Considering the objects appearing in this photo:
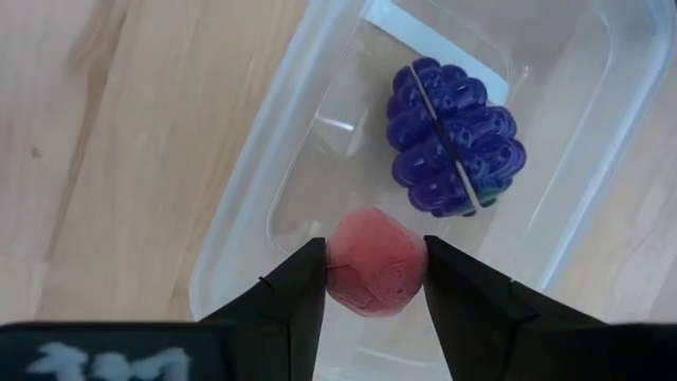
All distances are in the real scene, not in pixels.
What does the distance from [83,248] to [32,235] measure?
0.02 m

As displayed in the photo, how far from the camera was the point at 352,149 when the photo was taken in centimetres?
15.6

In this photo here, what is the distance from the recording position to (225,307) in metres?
0.06

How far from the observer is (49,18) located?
0.395 ft

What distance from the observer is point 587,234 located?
199 mm

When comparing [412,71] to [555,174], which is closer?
[412,71]

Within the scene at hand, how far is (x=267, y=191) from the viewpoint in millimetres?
150

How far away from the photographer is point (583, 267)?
0.20 metres

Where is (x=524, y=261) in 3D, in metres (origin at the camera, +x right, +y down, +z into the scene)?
(0.104, 0.039, 0.191)

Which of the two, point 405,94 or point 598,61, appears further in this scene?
point 598,61

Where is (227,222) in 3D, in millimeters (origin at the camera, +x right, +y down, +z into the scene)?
(-48, 13, 148)

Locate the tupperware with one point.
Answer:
(255, 201)

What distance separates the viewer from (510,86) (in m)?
0.17

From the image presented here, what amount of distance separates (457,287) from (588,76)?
6.62 inches

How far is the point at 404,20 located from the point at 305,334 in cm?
13.6

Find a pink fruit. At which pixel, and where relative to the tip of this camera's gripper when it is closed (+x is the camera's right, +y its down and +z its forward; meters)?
(374, 261), offset (-0.001, 0.001, -0.016)

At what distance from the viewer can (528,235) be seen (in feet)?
0.62

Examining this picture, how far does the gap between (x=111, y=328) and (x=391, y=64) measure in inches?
5.72
